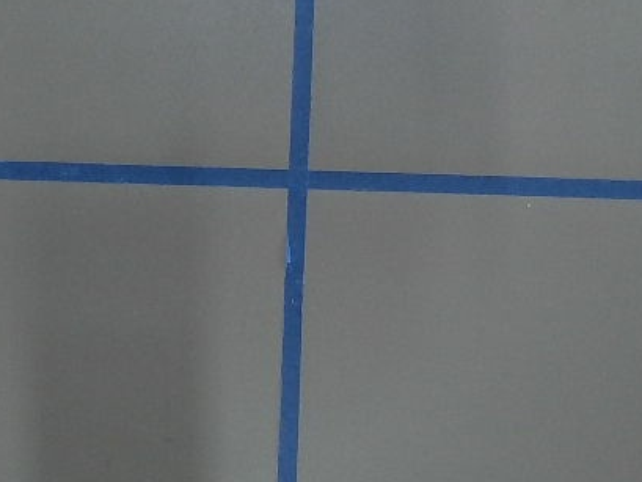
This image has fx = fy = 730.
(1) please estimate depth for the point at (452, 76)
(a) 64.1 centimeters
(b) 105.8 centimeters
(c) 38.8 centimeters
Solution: c
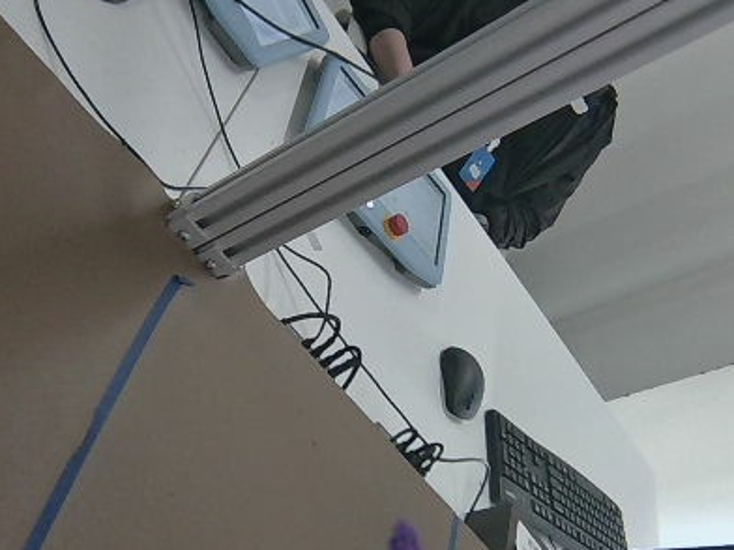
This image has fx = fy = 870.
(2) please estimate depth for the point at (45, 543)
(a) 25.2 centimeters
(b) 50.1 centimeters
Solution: b
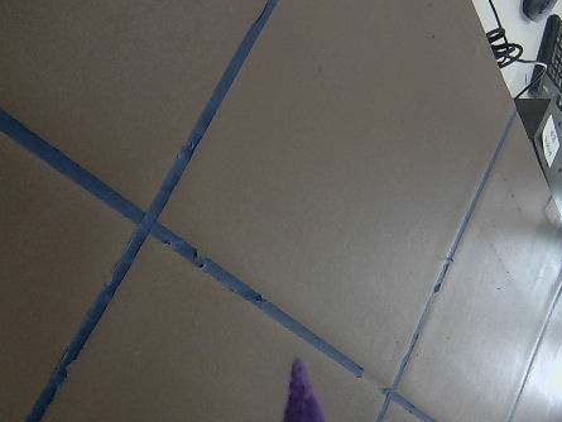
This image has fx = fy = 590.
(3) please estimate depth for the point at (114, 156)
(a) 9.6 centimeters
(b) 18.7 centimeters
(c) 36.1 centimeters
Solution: c
